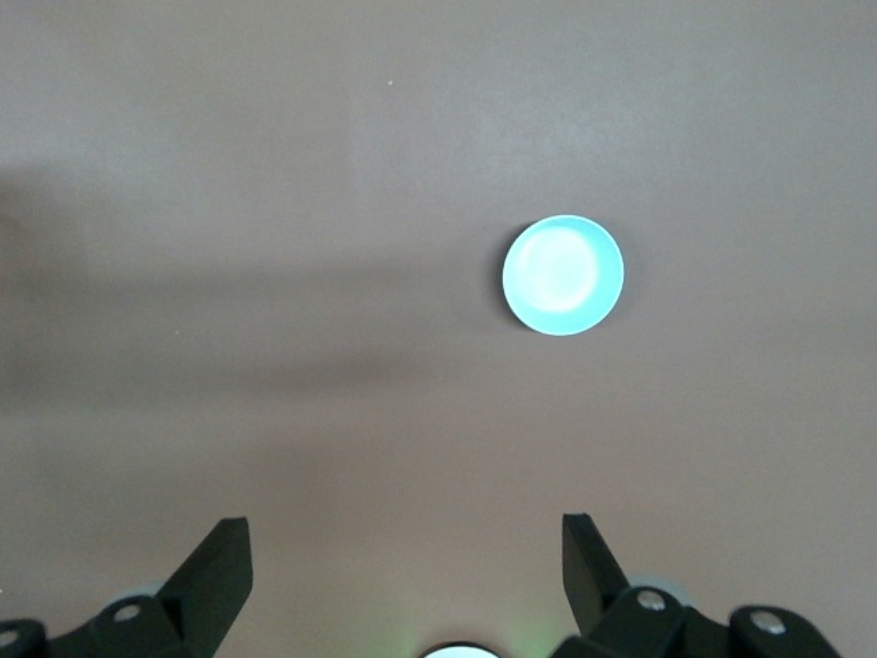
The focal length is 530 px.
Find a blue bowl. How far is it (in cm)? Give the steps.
Pixel: (565, 273)
Edge pixels: (519, 319), (606, 231)
Size in the image = sqrt((606 - 519)^2 + (319 - 231)^2) = 124 px
True size: about 12.5 cm
Distance = focal length * true size / size in the image = 530 * 12.5 / 124 = 53.4 cm
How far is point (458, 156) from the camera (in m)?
0.54
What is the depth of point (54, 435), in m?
0.63
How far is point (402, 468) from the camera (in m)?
0.63
